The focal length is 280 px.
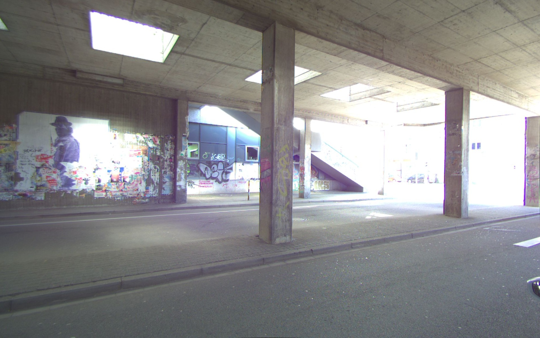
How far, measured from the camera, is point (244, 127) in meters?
18.1

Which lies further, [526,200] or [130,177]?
[526,200]

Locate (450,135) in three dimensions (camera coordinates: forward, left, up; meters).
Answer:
(9.14, -5.88, 1.14)

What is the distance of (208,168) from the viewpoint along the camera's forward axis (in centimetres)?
1683

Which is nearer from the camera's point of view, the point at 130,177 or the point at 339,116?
the point at 130,177

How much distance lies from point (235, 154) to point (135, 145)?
704 centimetres

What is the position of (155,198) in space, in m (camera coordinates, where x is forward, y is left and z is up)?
(11.96, 5.05, -1.15)

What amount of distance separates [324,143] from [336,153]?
1.26 meters

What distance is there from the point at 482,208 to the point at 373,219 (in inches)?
249

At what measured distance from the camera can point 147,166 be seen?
11.8 m

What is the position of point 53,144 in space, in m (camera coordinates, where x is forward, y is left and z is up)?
(10.11, 8.01, 0.95)

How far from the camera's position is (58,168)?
33.5ft

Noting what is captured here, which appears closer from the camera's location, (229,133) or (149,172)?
(149,172)

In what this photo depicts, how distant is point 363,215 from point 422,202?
6.63 meters

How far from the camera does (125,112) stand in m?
11.3

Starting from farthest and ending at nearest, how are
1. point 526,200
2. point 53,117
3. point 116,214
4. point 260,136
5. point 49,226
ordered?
point 526,200 → point 53,117 → point 116,214 → point 49,226 → point 260,136

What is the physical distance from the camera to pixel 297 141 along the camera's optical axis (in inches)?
643

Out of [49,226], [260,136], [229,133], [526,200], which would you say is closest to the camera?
[260,136]

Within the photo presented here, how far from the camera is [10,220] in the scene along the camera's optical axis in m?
7.91

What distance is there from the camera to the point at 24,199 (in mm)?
9719

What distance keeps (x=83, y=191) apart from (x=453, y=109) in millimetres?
13519

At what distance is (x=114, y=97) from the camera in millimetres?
11110

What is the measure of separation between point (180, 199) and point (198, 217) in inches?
161
